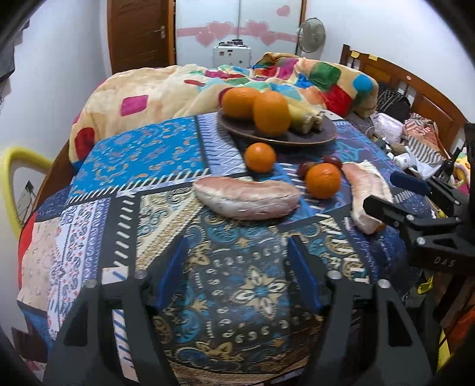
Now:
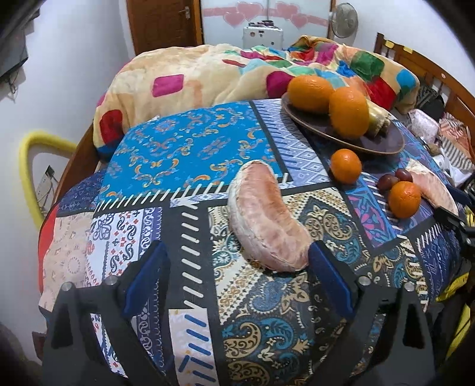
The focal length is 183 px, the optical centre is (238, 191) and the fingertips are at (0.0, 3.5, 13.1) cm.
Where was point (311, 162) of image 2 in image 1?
[232, 158]
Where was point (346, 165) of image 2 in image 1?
[255, 155]
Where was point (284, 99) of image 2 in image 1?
[220, 111]
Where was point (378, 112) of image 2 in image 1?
[310, 111]
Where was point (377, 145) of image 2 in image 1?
[305, 139]
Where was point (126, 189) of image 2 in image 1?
[88, 187]
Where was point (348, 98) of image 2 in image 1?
[265, 100]
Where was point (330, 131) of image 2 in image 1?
[257, 133]
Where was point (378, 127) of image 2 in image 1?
[305, 123]
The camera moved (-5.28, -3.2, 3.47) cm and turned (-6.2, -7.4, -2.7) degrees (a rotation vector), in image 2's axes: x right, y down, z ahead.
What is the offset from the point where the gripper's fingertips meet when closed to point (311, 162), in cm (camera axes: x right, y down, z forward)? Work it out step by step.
In image 1: (232, 158)
Lens distortion: too large to triangulate
Depth by eye ≈ 17.7 cm
Right of the camera ≈ 7.6 cm
Down from the camera ≈ -3.0 cm
From the fingertips = (right, down, depth) − fingertips = (7.6, -3.0, 17.7) − (0.0, 3.5, 13.1) = (7.6, -6.5, 4.6) cm
Between the fingers? no
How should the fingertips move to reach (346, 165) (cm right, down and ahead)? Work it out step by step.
In image 1: (255, 155)
Lens distortion: too large to triangulate
Depth by eye ≈ 14.1 cm
Right of the camera ≈ 9.6 cm
Down from the camera ≈ -2.3 cm
From the fingertips = (right, down, depth) − fingertips = (9.6, -2.3, 14.1) − (0.0, 3.5, 13.1) = (9.6, -5.8, 1.0) cm
Between the fingers? no
